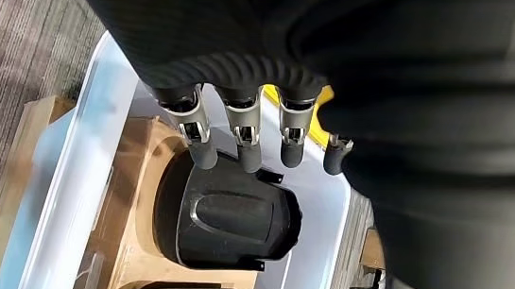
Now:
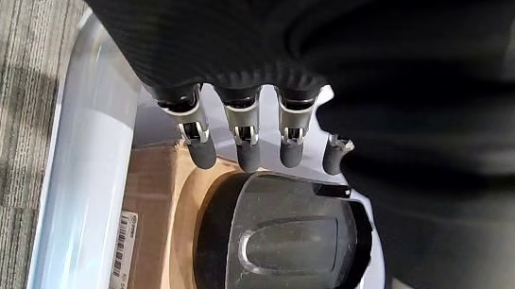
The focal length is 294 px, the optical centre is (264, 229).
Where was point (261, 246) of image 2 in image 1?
[208, 209]
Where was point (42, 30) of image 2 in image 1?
[32, 2]
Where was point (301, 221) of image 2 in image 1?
[243, 197]
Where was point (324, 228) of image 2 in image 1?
[261, 207]
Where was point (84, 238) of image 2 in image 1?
[94, 158]
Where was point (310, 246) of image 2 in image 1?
[248, 218]
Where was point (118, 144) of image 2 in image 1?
[122, 107]
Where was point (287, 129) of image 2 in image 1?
on the gripper
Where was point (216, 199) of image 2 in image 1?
[177, 163]
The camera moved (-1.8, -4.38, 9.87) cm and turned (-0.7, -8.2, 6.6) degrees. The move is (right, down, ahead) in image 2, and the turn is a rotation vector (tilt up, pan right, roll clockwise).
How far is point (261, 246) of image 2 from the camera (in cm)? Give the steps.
In image 1: (208, 209)
Lens distortion: small
Without the rotation = (208, 209) rotated by (0.7, 8.2, -6.6) degrees = (249, 210)
Parallax in y = 210 - 246 = -36 px
Pixels from centre = 210 - 229 = -19 px
Depth = (focal length * move down - pixels from centre * move ahead) / parallax = (294 * (-4.38) - (-19) * 9.87) / (-36) = (-1287.72 - (-187.53)) / (-36) = -1100.19 / (-36) = 30.6 cm
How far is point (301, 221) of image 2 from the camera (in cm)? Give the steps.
In image 1: (243, 197)
Lens distortion: small
Without the rotation = (243, 197) rotated by (0.7, 8.2, -6.6) degrees = (281, 194)
Parallax in y = 194 - 221 = -27 px
Pixels from centre = 194 - 229 = -35 px
Depth = (focal length * move down - pixels from centre * move ahead) / parallax = (294 * (-4.38) - (-35) * 9.87) / (-27) = (-1287.72 - (-345.45)) / (-27) = -942.27 / (-27) = 34.9 cm
